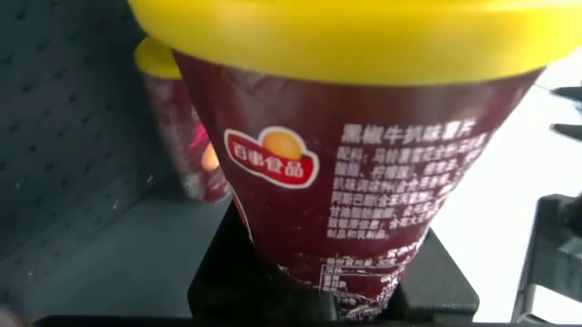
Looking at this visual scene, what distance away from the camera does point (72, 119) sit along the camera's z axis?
0.793ft

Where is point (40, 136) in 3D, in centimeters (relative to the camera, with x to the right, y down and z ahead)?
(-19.1, -2.2, 22.6)

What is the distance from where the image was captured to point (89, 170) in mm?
278

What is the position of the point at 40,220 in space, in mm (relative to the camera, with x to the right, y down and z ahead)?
(-216, 47, 257)

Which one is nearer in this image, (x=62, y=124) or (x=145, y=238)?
(x=62, y=124)

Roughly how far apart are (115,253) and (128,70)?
0.20 metres

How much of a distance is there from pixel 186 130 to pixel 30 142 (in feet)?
0.36

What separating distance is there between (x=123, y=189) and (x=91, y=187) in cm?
3.8

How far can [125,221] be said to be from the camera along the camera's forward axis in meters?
0.35

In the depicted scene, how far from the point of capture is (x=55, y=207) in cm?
26.4

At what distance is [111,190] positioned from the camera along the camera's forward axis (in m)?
0.31

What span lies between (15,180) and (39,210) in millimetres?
38

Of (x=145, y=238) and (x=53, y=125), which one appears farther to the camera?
(x=145, y=238)

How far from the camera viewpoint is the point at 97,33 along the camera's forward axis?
0.23 metres

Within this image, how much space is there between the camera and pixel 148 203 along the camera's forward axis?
0.37 m

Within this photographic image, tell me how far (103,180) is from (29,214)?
6.3 cm

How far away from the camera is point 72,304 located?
0.964 ft

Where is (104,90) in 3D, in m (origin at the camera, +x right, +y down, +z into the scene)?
(-0.160, -0.064, 0.255)

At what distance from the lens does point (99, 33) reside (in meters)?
0.23

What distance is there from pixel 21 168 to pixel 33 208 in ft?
0.13
